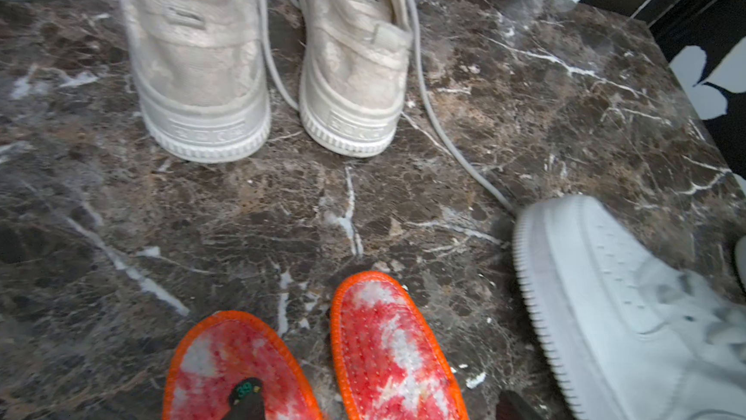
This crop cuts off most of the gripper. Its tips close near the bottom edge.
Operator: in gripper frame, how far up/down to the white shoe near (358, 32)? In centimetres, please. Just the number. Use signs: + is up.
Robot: 11.2
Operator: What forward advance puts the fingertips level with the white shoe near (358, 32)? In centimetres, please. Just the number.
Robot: 14.1
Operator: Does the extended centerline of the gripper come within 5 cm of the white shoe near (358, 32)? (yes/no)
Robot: no
